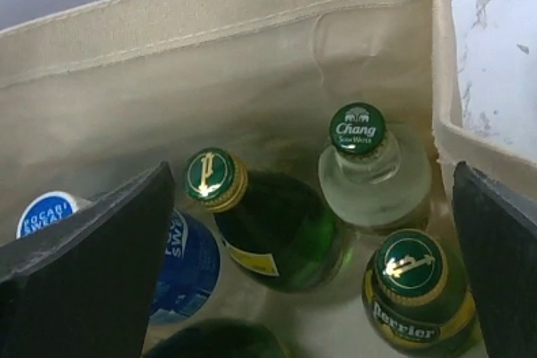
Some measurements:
Query: Would a gripper entering from the right border of the photo reach the Chang bottle located at [373, 166] sooner than one entering from the left border?
Result: yes
Query: Suppose a camera move to centre the Chang bottle located at [373, 166] is too large. Which side of centre will the Chang bottle located at [373, 166] end up on, right or left?
Result: left
